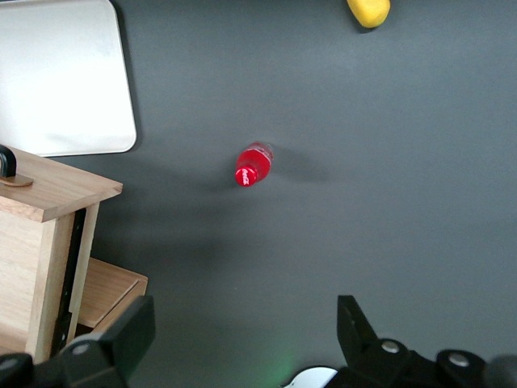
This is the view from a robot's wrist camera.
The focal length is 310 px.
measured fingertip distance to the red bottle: 301 millimeters
